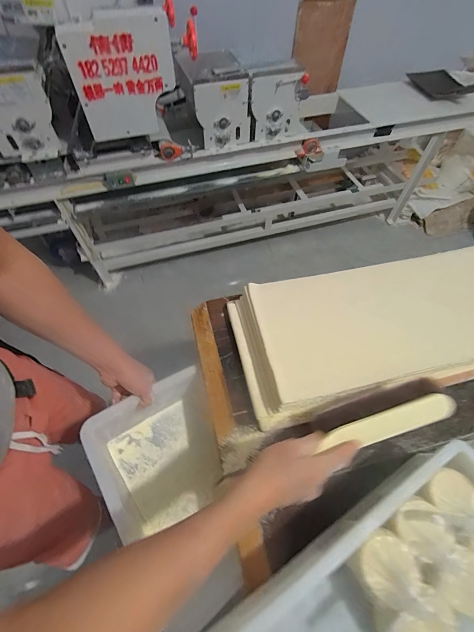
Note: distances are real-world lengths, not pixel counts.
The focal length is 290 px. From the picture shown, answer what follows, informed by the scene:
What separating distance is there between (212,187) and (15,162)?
76.0 cm

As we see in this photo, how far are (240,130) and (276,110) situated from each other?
0.156 m

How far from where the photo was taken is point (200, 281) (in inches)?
71.86

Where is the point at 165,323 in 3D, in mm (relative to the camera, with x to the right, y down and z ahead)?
(-416, 46, 1688)

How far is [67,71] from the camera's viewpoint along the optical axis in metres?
0.864

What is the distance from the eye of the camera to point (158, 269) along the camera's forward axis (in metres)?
1.776

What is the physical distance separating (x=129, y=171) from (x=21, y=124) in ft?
1.159

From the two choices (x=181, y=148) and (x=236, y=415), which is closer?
(x=236, y=415)

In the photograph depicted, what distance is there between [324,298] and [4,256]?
97.6 centimetres

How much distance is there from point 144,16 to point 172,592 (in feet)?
4.031

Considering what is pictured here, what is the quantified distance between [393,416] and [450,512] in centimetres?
14.7

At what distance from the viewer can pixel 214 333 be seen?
26.02 inches

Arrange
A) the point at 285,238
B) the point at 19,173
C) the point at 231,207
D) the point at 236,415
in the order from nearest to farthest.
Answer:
1. the point at 236,415
2. the point at 19,173
3. the point at 231,207
4. the point at 285,238

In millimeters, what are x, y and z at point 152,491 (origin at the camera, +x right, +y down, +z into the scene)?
(-171, 355, 592)

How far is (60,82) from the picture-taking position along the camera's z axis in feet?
2.930

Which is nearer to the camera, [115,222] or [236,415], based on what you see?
[236,415]

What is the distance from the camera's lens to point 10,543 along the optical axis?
479 mm

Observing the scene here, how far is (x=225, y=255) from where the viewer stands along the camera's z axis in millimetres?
1880

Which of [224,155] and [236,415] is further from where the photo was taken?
[224,155]

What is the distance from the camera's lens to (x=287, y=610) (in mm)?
408

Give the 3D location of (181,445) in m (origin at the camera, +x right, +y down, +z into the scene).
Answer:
(-0.123, 0.285, 0.645)

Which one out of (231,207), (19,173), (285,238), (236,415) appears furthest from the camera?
(285,238)

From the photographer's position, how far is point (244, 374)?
0.593m
